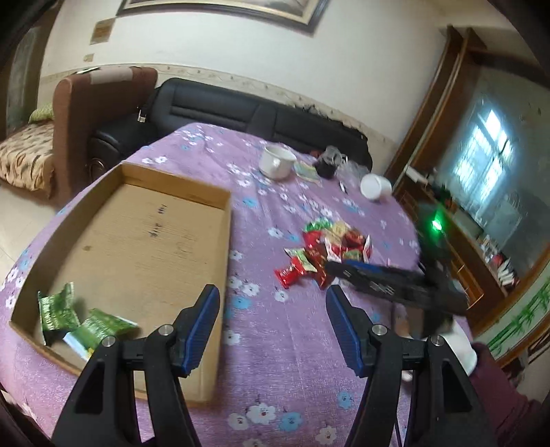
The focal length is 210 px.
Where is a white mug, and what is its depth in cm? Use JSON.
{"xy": [277, 160], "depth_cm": 44.2}
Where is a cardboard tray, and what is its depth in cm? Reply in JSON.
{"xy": [140, 247], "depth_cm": 21.5}
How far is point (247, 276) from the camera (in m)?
0.255
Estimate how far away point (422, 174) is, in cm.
129.5
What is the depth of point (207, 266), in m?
0.239
